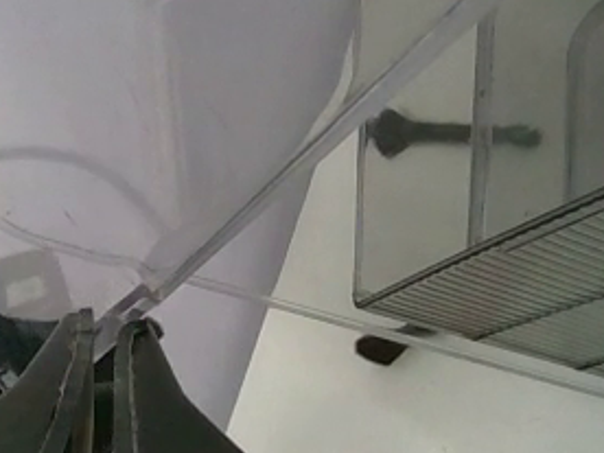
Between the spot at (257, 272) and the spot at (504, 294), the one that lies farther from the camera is the spot at (257, 272).
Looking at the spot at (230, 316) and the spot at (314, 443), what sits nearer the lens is the spot at (314, 443).
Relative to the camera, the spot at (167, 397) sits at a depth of 10.4 centimetres.
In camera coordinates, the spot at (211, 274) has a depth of 85.2 centimetres.
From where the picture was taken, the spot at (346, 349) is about 68.5 centimetres away.
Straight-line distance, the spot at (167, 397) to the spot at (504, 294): 24.0 centimetres.
